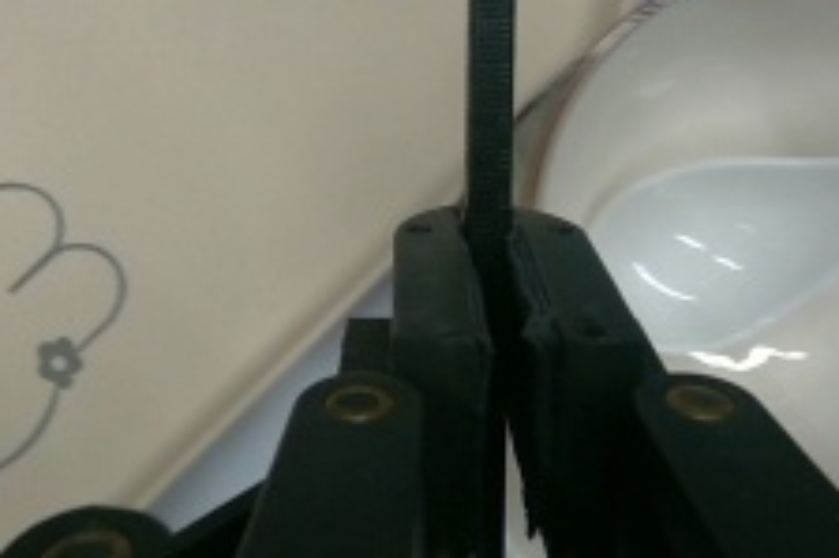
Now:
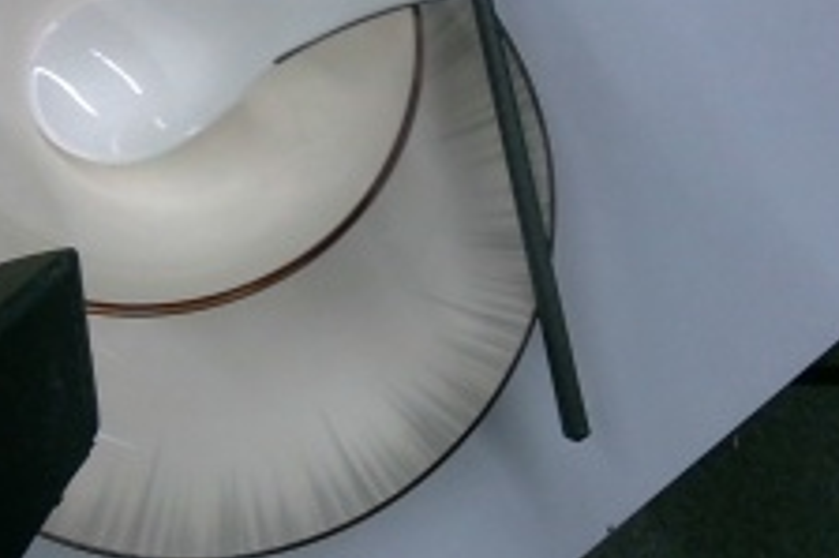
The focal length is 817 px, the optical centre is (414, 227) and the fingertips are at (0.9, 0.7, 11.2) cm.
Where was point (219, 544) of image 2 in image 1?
out of view
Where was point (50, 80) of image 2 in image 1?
[625, 265]
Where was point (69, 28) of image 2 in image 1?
[625, 213]
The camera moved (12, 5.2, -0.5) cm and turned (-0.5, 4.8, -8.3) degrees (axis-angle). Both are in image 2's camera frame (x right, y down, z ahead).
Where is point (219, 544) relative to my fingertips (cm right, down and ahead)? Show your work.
Match in image 1: out of view, so can't triangulate
Depth by eye ≈ 20.6 cm
Right of the camera = (x - centre x) * depth / focal length = (219 - 414) * 20.6 / 817 = -4.9 cm
Down from the camera = (y - centre y) * depth / focal length = (544 - 227) * 20.6 / 817 = 8.0 cm
From the fingertips = (right, down, depth) - fingertips = (-4.9, 8.0, 20.6) - (0.9, 0.7, 11.2) = (-5.8, 7.3, 9.4) cm
Is that point where the fingertips would close? no
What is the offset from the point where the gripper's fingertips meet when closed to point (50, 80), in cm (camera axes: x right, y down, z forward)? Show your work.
Match in image 1: (625, 265)
Lens distortion: small
Without the rotation = (625, 265) rotated by (0.5, -4.8, 8.3) degrees = (547, 282)
Disparity in x = 547 - 50 = 497 px
Pixels from centre = 547 - 414 = 133 px
Depth = (focal length * move right - pixels from centre * move ahead) / disparity = (817 * 12 - 133 * (-0.5)) / 497 = (9804 - (-66.5)) / 497 = 9870.5 / 497 = 19.9 cm
Right of the camera = (x - centre x) * depth / focal length = (50 - 414) * 19.9 / 817 = -8.9 cm
Down from the camera = (y - centre y) * depth / focal length = (80 - 227) * 19.9 / 817 = -3.6 cm
From the fingertips = (right, down, depth) - fingertips = (-8.9, -3.6, 19.9) - (0.9, 0.7, 11.2) = (-9.8, -4.3, 8.7) cm
Is that point where the fingertips would close? no
